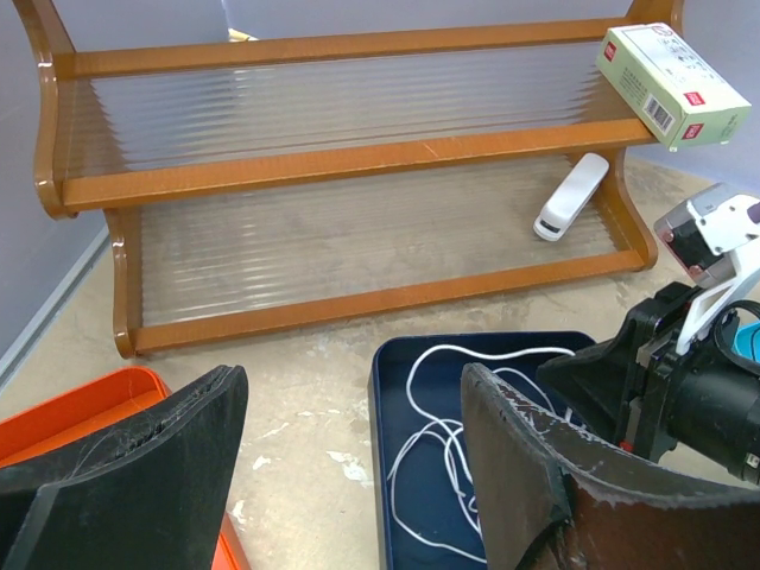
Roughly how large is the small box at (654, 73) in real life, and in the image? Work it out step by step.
Physical size: about 12.5 cm
Edges: (608, 30), (726, 142)
Size in pixels = sqrt((726 - 608)^2 + (142 - 30)^2) = 163 px
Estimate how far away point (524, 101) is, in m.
0.409
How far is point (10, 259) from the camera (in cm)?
43.6
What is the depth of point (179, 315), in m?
0.449
